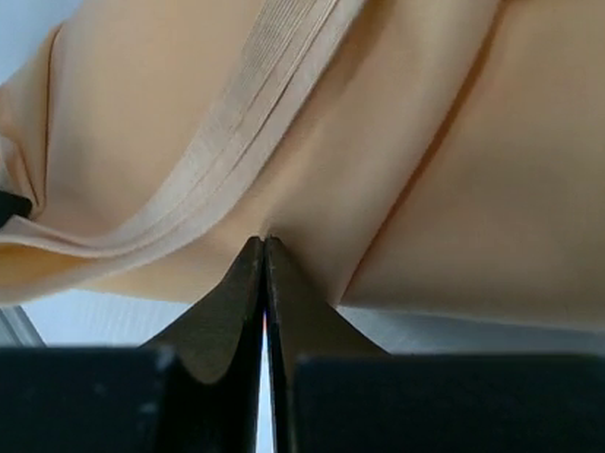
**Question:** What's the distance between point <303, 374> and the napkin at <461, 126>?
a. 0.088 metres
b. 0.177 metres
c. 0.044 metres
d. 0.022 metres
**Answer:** a. 0.088 metres

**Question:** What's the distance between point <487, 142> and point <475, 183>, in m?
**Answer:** 0.008 metres

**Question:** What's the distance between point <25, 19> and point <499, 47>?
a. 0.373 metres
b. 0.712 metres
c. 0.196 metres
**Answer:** c. 0.196 metres

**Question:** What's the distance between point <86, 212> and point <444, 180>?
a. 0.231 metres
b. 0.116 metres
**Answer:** b. 0.116 metres

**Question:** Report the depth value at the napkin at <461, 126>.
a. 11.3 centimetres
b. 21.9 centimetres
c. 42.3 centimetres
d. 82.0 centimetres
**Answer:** a. 11.3 centimetres

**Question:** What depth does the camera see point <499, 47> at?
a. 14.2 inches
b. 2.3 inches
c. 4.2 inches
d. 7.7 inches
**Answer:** c. 4.2 inches

